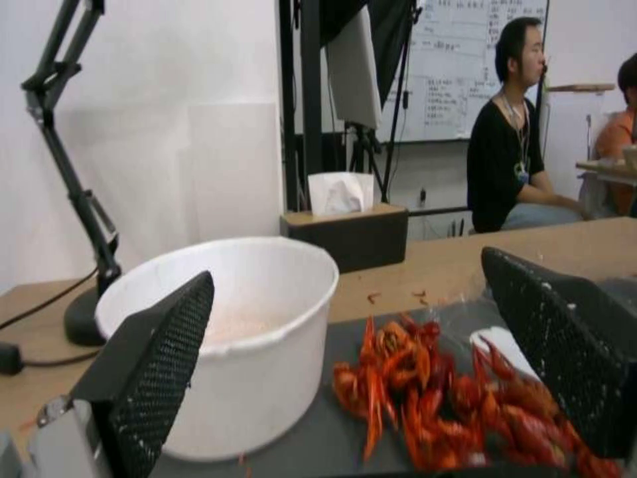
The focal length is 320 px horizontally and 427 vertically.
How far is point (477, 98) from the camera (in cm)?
252.4
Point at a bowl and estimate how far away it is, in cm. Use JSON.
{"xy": [265, 318], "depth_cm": 40.2}
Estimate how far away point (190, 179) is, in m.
0.598
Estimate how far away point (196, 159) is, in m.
0.564
